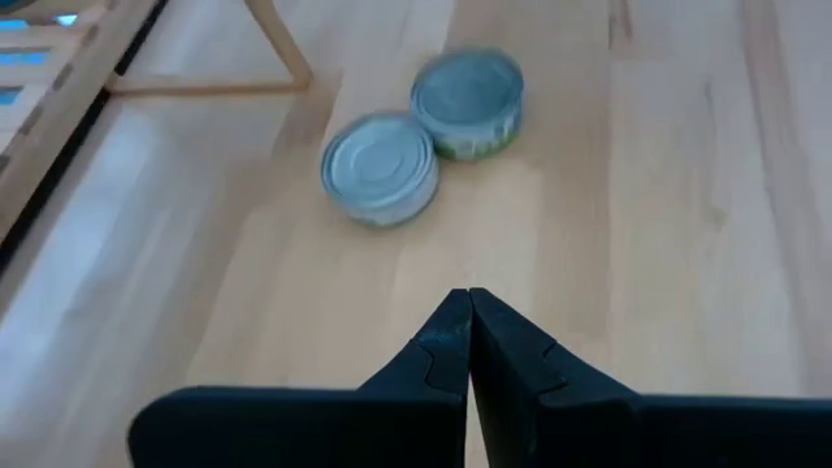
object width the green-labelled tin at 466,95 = 8.2 cm
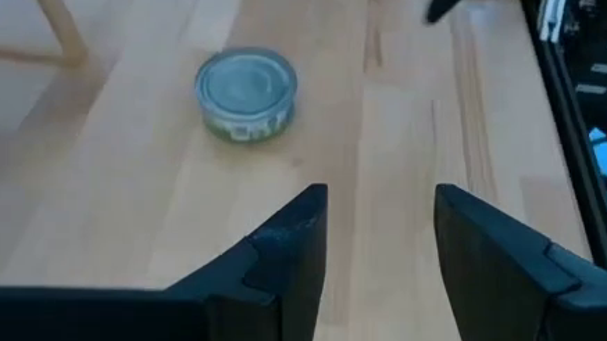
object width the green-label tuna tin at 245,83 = 8.0 cm
